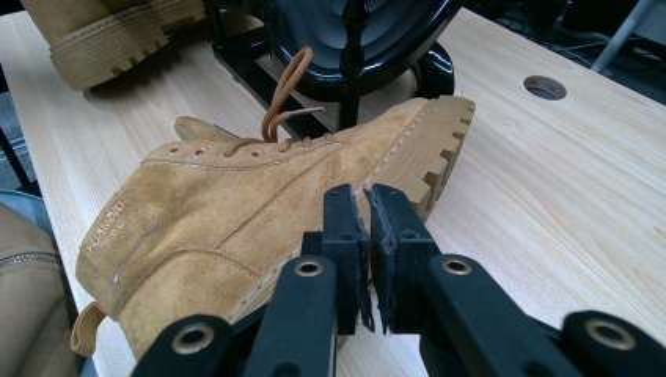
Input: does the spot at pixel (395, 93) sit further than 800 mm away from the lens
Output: no
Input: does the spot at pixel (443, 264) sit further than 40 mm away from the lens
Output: yes
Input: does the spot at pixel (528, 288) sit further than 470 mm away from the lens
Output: no
